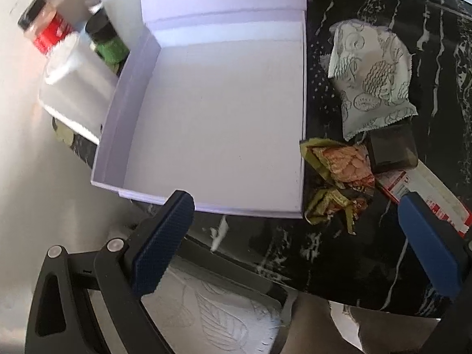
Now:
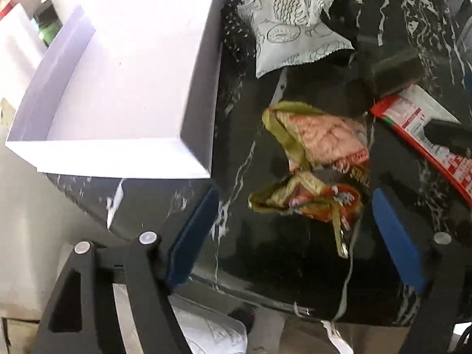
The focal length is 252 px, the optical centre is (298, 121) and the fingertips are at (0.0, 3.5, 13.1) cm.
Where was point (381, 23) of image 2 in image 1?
[437, 75]
